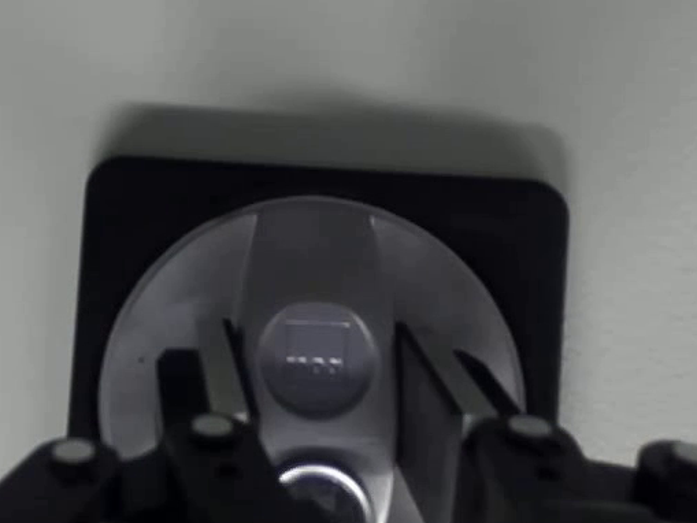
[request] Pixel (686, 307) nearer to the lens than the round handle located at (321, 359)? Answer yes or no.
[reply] No
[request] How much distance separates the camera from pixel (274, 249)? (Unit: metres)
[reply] 0.175 m
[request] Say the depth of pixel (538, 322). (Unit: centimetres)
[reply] 18.8 cm
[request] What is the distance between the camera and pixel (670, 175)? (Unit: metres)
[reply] 0.200 m
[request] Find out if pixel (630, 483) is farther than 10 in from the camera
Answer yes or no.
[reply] No
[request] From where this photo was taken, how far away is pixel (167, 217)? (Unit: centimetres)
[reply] 17.9 cm
